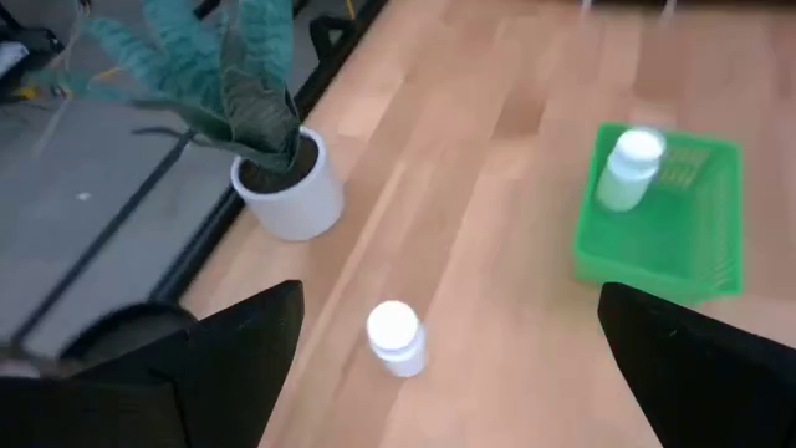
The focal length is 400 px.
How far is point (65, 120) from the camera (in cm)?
226.3
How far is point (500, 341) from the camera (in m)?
0.335
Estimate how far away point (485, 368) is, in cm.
32.5
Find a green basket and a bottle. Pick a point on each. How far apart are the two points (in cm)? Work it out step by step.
Green basket: at (664, 248), depth ≈ 35.9 cm
Bottle: at (396, 331), depth ≈ 28.2 cm
Difference in the image plane ≈ 24.7 cm
Depth difference = 35.9 - 28.2 = 7.7 cm
Straight-line distance = √(difference in the image plane² + depth difference²) = √(24.7² + 7.7²) = 25.9 cm
